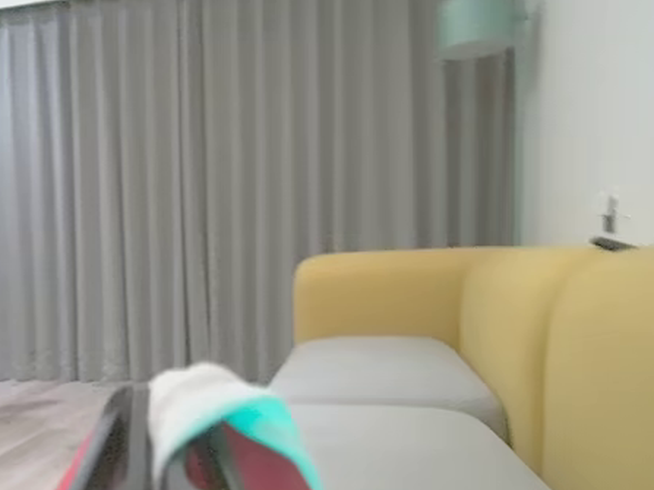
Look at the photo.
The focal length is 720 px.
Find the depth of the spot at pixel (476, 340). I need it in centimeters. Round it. 226 cm
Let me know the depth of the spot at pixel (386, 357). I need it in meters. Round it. 2.22 m
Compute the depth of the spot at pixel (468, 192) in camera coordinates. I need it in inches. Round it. 145 in
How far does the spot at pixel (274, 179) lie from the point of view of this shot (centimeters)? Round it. 372 cm
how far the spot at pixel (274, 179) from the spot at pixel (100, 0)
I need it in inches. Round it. 52 in
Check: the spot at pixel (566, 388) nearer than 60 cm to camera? No
